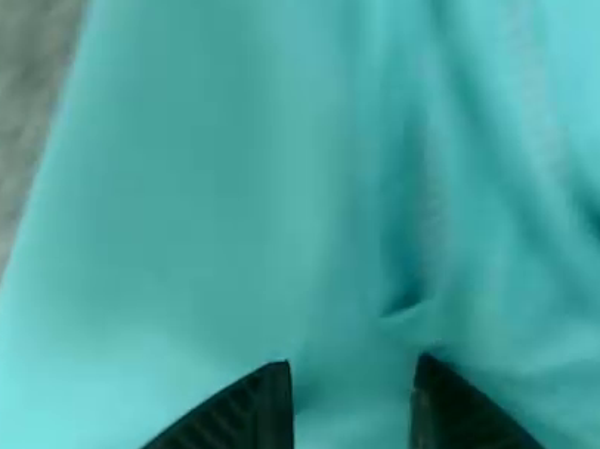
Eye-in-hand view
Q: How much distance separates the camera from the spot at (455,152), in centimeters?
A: roughly 12.3 centimeters
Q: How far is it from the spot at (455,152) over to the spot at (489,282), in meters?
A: roughly 0.025 meters
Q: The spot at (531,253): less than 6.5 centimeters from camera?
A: no
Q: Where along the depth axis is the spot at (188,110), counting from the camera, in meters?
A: roughly 0.130 meters
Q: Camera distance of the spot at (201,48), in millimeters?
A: roughly 127 millimeters
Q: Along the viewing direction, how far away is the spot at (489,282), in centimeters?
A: roughly 12.5 centimeters
